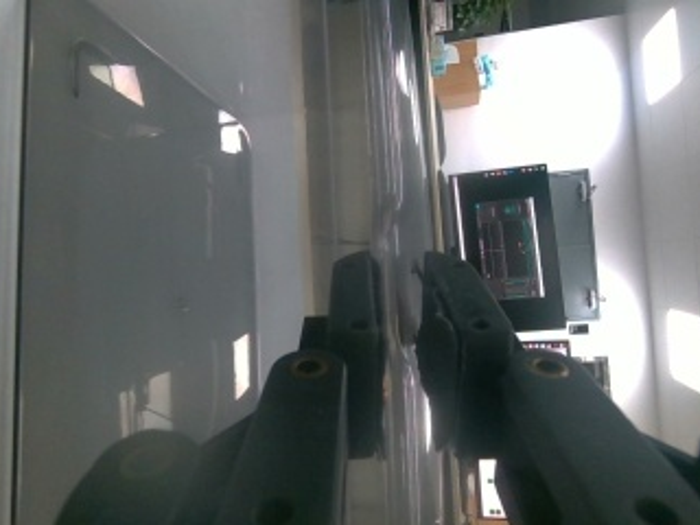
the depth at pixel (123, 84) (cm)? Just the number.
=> 19.9
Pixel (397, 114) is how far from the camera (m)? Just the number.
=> 0.107
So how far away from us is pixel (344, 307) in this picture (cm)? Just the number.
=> 8.5
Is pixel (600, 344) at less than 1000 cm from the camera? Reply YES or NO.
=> YES
